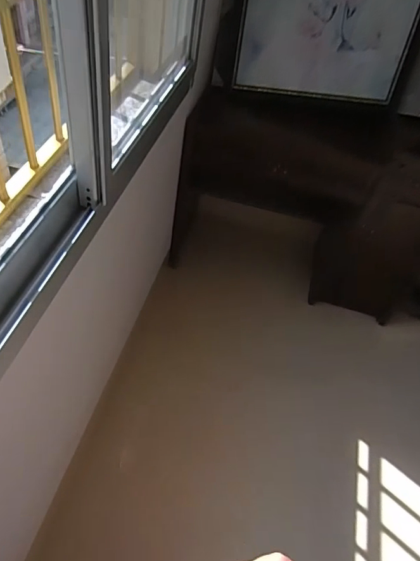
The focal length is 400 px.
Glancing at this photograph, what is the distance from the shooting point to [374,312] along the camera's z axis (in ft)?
5.66

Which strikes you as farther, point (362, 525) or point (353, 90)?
point (353, 90)

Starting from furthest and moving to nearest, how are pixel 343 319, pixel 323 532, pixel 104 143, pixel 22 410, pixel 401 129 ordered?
pixel 343 319 → pixel 401 129 → pixel 323 532 → pixel 22 410 → pixel 104 143

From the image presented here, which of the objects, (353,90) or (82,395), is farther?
(353,90)

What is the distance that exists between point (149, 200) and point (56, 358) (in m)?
0.60

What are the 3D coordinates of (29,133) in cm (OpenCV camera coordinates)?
(-36.3, -28.7, 80.6)

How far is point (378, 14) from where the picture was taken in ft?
4.26

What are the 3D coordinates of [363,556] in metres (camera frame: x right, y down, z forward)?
(0.440, 0.797, 1.129)

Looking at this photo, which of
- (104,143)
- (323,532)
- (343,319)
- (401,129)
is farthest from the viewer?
(343,319)

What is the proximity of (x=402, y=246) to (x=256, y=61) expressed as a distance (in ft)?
2.58

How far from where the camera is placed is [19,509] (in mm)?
932

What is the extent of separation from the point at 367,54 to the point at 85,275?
106.5 centimetres

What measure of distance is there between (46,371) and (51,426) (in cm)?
16.2

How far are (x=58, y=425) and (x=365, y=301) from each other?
4.152 ft

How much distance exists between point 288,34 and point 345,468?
135.2 cm

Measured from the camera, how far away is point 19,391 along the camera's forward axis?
3.376 feet

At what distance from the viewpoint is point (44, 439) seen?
1.06 meters

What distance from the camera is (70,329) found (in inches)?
47.61

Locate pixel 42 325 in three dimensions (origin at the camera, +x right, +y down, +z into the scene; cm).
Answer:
(-49.6, 13.7, 112.8)

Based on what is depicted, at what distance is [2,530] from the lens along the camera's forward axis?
2.883 feet

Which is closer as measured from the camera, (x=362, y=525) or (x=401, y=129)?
(x=362, y=525)

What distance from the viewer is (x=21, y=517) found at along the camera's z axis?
0.93 m

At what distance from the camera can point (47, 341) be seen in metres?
1.14
